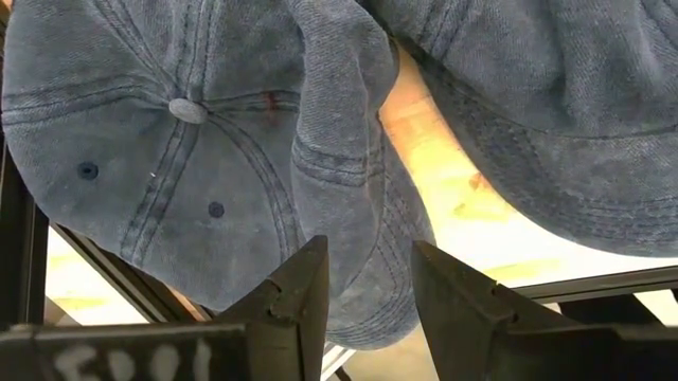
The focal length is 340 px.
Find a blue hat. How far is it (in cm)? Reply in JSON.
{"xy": [201, 148], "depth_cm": 18.1}
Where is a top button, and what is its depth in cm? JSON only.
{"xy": [186, 110], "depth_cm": 15.0}
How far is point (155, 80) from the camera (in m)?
0.15
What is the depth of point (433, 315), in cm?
8.7
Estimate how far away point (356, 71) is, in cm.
11.7
